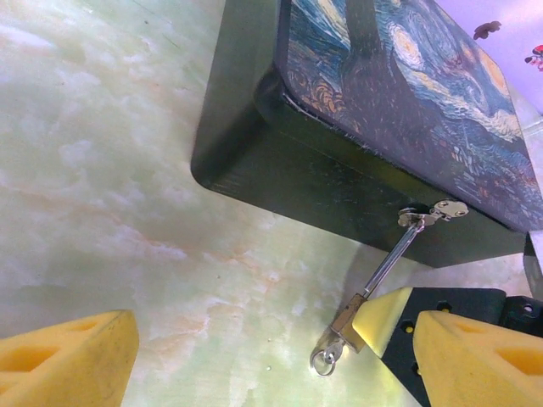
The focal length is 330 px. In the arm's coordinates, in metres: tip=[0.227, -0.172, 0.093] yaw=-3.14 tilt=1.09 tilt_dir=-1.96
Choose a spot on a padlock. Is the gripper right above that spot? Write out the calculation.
Padlock: at (343, 326)
Where the gripper would land: (174, 326)
Gap right in the image ~ 0.091 m
Gap up in the image ~ 0.005 m
Image right, in the arm's axes = (cos(yaw), sin(yaw)) = (cos(-3.14), sin(-3.14)) = (-1.000, -0.002)
Image up, in the arm's axes = (-sin(yaw), cos(yaw)) = (0.002, -1.000)
Move = gap right * image right + gap up * image up = 0.091 * (-1.000, -0.002) + 0.005 * (0.002, -1.000) = (-0.091, -0.005) m
Goal = tip + move = (0.227, -0.172) + (-0.091, -0.005) = (0.136, -0.177) m
Length of the move = sqrt((-0.091)**2 + (-0.005)**2) = 0.091 m
Lined up (within 0.02 m)? 0.091 >= 0.02, so no
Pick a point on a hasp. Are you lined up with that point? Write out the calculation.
Hasp: at (437, 209)
Where the gripper would land: (174, 326)
Gap right in the image ~ 0.107 m
Gap up in the image ~ 0.061 m
Image right, in the arm's axes = (cos(yaw), sin(yaw)) = (cos(-3.14), sin(-3.14)) = (-1.000, -0.002)
Image up, in the arm's axes = (-sin(yaw), cos(yaw)) = (0.002, -1.000)
Move = gap right * image right + gap up * image up = 0.107 * (-1.000, -0.002) + 0.061 * (0.002, -1.000) = (-0.107, -0.061) m
Goal = tip + move = (0.227, -0.172) + (-0.107, -0.061) = (0.120, -0.233) m
Length of the move = sqrt((-0.107)**2 + (-0.061)**2) = 0.123 m
Lined up (within 0.02 m)? 0.123 >= 0.02, so no
